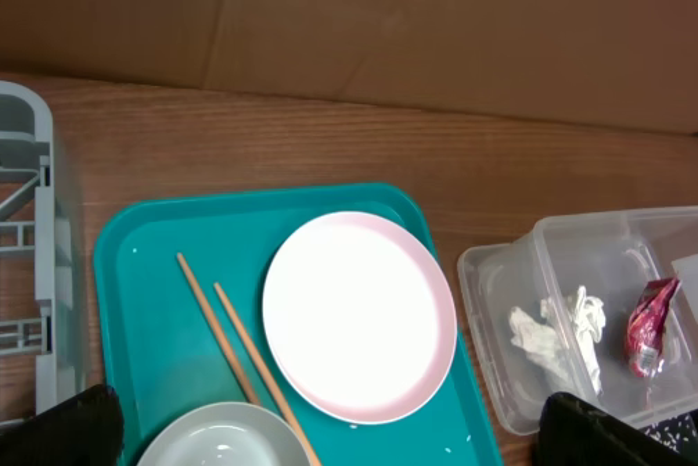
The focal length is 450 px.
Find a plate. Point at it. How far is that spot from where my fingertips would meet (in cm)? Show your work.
Where the fingertips would meet: pixel (329, 410), depth ≈ 9.5 cm
Plate: pixel (358, 307), depth ≈ 41.0 cm
Forward = object depth - fingertip depth = 41.0 - 9.5 = 31.5 cm
Right of the fingertips ≈ 2.3 cm
Down from the fingertips ≈ 1.7 cm
Straight-line distance = √(forward² + right² + down²) = √(31.5² + 2.3² + 1.7²) = 31.6 cm
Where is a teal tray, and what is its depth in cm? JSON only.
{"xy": [425, 456], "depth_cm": 39.1}
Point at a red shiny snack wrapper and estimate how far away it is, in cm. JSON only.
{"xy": [654, 304], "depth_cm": 52.2}
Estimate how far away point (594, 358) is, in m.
0.467
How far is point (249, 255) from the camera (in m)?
0.390
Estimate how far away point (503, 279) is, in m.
0.473
